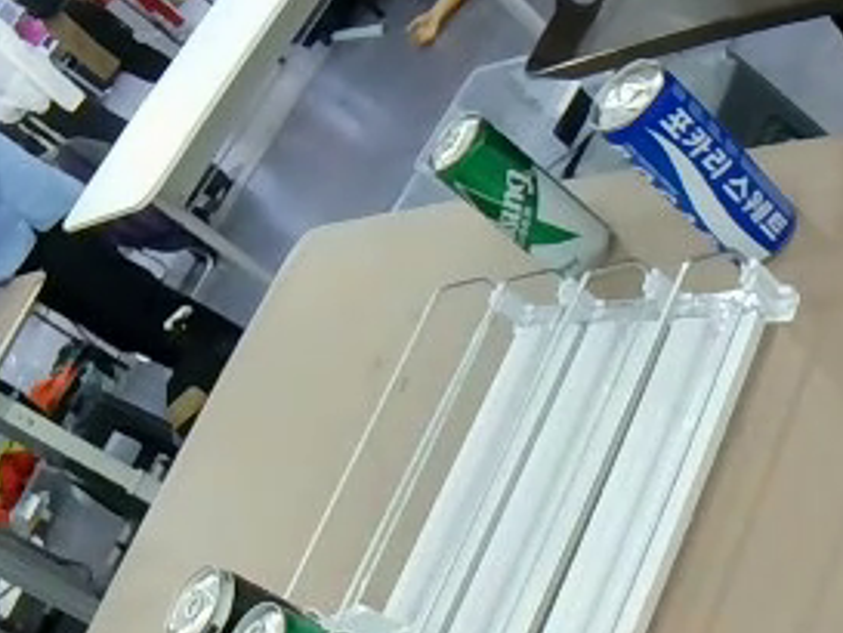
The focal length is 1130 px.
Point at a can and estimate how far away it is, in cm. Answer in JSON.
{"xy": [653, 115], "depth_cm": 57.9}
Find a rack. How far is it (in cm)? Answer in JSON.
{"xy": [535, 517], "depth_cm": 66.5}
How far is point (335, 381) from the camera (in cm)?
96.5
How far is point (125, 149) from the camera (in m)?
2.282
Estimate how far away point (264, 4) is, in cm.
204.0
